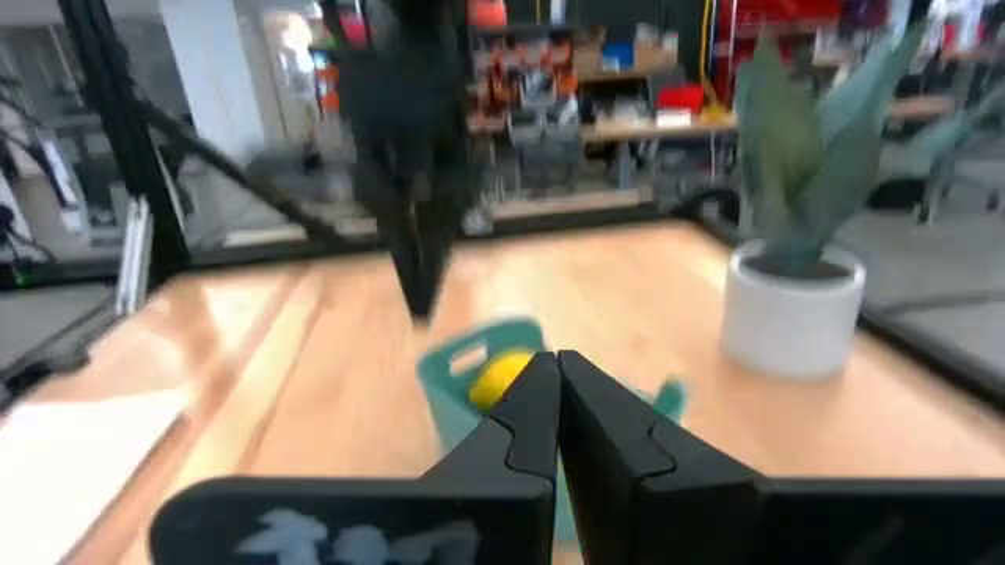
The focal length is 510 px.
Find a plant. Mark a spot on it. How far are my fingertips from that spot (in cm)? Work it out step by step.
Where the fingertips would meet: pixel (554, 370), depth ≈ 10.9 cm
Plant: pixel (811, 142), depth ≈ 32.2 cm
Forward = object depth - fingertip depth = 32.2 - 10.9 = 21.3 cm
Right of the fingertips ≈ 18.5 cm
Down from the fingertips ≈ -11.0 cm
Distance = √(forward² + right² + down²) = √(21.3² + 18.5² + (-11.0)²) = 30.3 cm
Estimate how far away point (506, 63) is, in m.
2.014
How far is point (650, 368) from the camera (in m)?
0.406
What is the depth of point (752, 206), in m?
0.379
